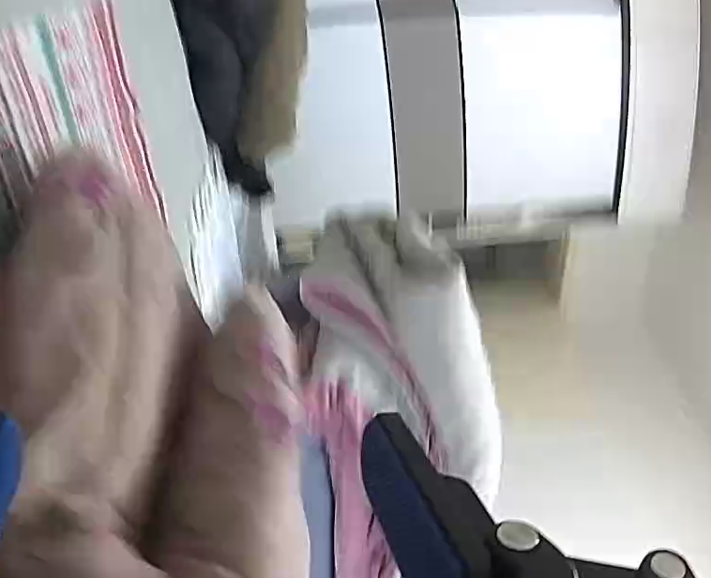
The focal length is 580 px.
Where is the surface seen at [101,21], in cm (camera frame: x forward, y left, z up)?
(39.7, 19.4, 22.0)

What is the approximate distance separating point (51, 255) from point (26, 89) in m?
0.140

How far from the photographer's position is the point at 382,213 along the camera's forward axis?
4.119 ft

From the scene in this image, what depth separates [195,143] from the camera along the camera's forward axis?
727 mm

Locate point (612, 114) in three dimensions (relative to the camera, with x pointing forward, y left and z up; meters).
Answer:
(2.367, -1.215, 0.753)

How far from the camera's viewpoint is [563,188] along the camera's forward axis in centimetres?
256.3

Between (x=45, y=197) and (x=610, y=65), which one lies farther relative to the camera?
(x=610, y=65)

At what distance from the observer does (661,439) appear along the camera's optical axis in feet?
9.540

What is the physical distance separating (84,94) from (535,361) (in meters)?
3.363

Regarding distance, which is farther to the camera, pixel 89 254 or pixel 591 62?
pixel 591 62

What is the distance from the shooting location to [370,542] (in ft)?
3.412

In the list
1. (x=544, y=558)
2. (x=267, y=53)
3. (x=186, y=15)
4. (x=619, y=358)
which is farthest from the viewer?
(x=619, y=358)

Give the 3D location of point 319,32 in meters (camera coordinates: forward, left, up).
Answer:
(2.027, 0.095, 0.959)

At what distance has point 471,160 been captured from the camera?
2422mm

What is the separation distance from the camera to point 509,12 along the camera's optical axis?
81.38 inches

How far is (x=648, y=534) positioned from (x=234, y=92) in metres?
2.839

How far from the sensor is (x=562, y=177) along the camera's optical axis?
2.530m

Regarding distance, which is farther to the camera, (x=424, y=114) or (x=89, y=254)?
(x=424, y=114)

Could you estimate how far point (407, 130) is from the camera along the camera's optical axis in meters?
2.306

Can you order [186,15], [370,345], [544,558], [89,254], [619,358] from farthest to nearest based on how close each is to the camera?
[619,358], [370,345], [186,15], [89,254], [544,558]

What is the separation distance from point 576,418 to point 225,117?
2.892 meters

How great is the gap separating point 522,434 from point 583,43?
1.967 m

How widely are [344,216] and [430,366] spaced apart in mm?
463
